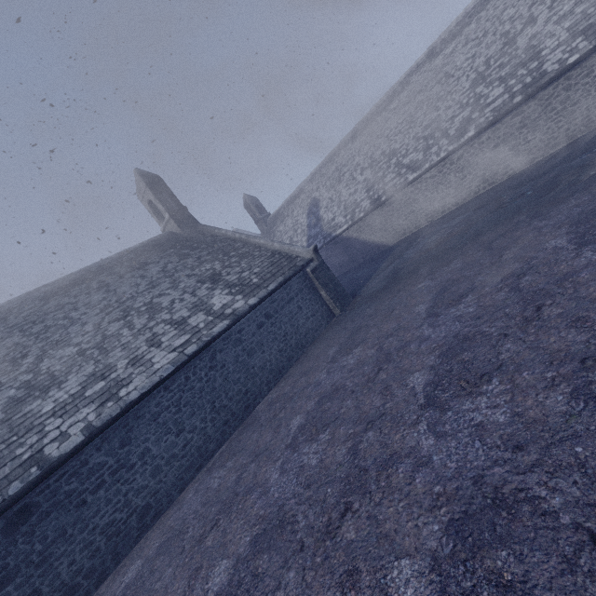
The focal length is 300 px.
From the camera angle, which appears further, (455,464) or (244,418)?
(244,418)

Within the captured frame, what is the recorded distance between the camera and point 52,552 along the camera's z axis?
6.61 meters

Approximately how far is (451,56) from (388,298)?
17230 millimetres

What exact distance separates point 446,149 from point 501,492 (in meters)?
17.9

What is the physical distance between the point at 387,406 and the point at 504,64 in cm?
1856

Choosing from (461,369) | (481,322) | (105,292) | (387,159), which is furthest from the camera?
(387,159)

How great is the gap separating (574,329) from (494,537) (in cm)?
324

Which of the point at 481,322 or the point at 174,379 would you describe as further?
the point at 174,379

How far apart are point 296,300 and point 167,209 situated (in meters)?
10.0

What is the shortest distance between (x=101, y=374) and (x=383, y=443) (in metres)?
8.46

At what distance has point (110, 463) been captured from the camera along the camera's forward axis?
7676 millimetres

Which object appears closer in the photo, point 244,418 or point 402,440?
point 402,440

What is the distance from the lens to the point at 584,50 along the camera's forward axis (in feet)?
39.5

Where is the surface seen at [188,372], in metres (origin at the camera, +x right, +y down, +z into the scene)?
(-3.49, 2.36, 9.52)

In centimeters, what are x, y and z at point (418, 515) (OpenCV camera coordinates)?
(143, 257, 353)

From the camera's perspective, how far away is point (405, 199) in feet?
62.7

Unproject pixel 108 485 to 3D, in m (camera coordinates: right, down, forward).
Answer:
(-4.78, 4.73, 7.51)

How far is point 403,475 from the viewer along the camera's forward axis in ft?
13.6

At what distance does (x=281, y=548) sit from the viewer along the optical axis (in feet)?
14.5

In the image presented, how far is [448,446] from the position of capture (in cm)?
407

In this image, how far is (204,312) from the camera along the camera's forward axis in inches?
444

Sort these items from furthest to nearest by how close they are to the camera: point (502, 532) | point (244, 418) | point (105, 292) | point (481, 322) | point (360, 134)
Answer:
point (360, 134) > point (105, 292) > point (244, 418) > point (481, 322) > point (502, 532)

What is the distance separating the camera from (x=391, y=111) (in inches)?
850
